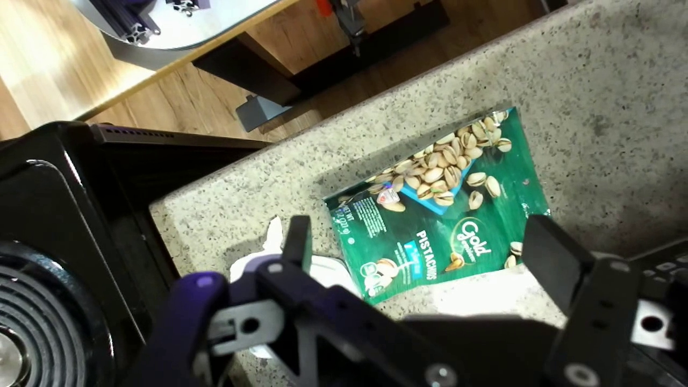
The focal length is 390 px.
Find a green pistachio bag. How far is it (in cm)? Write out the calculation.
Position in the image: (428, 221)
Endpoints: (340, 242), (536, 178)
Apparent size = sqrt((536 - 340)**2 + (242 - 178)**2) = 206 px
Actual size ~ 19.6 cm
Depth = focal length * actual size / apparent size = 390 * 19.6 / 206 = 37.1 cm
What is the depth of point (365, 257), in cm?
34.1
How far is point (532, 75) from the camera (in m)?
0.367
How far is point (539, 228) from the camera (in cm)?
14.3
